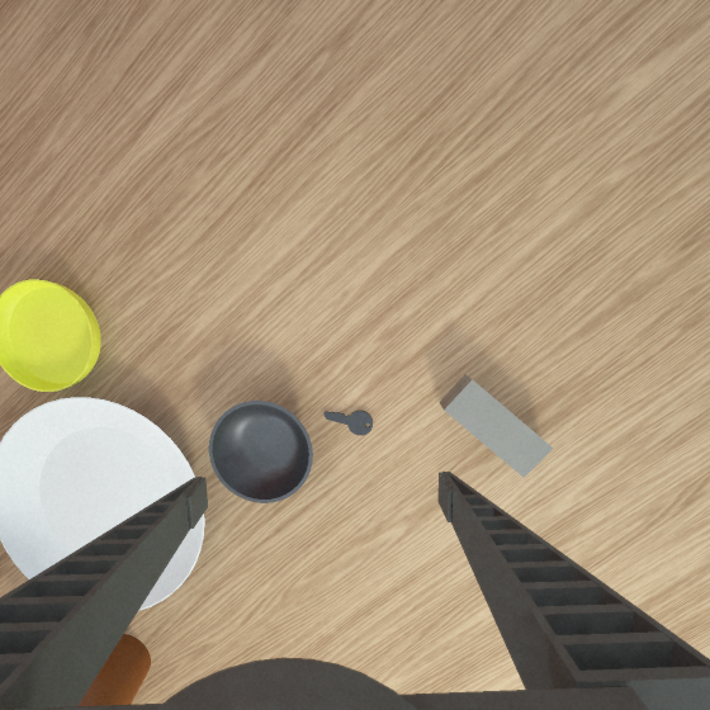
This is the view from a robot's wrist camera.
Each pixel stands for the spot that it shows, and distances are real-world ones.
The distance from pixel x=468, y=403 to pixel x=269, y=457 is 16.7 centimeters.
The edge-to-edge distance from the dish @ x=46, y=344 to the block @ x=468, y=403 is 28.3 centimeters.
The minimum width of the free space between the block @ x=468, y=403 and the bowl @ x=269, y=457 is 10.3 centimeters.
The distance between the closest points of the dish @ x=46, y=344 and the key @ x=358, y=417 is 19.5 centimeters.
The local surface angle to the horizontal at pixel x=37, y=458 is 24°.
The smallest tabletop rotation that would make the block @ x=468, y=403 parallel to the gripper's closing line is 40°.
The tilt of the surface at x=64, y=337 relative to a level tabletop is 0°.
